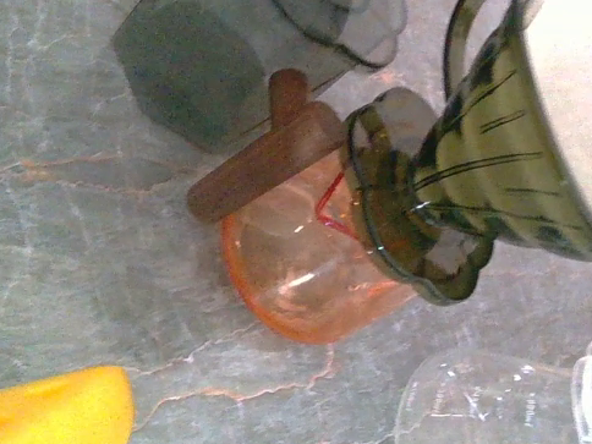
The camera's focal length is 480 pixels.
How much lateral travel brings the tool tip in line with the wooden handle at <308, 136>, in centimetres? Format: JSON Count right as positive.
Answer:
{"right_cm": -2}
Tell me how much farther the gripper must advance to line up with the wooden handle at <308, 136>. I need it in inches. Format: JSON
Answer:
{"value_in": 4}
